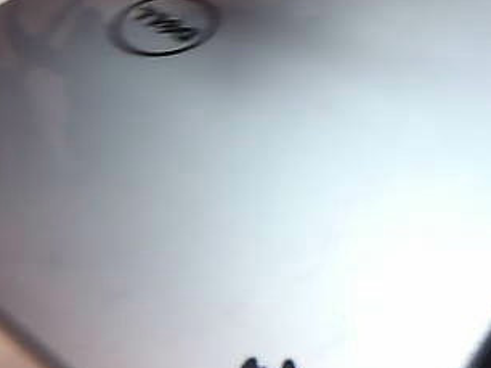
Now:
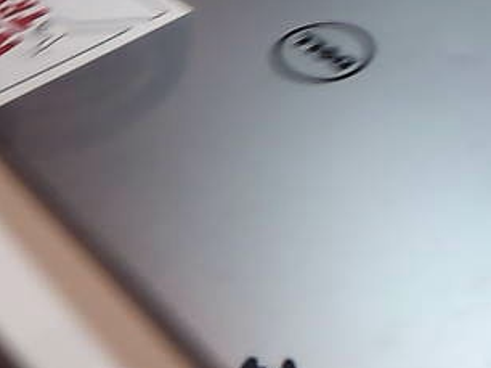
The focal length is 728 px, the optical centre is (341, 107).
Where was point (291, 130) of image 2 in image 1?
[132, 108]
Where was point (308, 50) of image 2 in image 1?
[150, 24]
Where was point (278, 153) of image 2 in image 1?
[118, 133]
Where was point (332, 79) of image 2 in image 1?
[175, 52]
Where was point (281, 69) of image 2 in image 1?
[121, 46]
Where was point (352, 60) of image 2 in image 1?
[195, 31]
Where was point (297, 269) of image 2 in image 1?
[139, 250]
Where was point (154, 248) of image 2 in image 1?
out of view
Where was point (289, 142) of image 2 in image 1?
[131, 120]
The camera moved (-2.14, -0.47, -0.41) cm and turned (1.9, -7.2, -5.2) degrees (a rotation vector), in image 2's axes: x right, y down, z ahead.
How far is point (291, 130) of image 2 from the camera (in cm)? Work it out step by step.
Match in image 1: (132, 108)
Lens distortion: small
Corrected for the turn = (132, 108) rotated by (-1.9, 7.2, 5.2) degrees = (228, 117)
Shift in x = 228 − 291 = -63 px
Pixels from centre = 228 − 341 = -113 px
Depth = (focal length × move right − pixels from centre × move ahead) ÷ shift = (728 × (-2.14) − (-113) × (-0.41)) ÷ (-63) = (-1557.92 − 46.33) ÷ (-63) = -1604.25 ÷ (-63) = 25.5 cm
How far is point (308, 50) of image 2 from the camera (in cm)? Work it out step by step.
Match in image 1: (150, 24)
Lens distortion: small
Corrected for the turn = (150, 24) rotated by (-1.9, 7.2, 5.2) degrees = (252, 38)
Shift in x = 252 − 308 = -56 px
Pixels from centre = 252 − 341 = -89 px
Depth = (focal length × move right − pixels from centre × move ahead) ÷ shift = (728 × (-2.14) − (-89) × (-0.41)) ÷ (-56) = (-1557.92 − 36.49) ÷ (-56) = -1594.41 ÷ (-56) = 28.5 cm
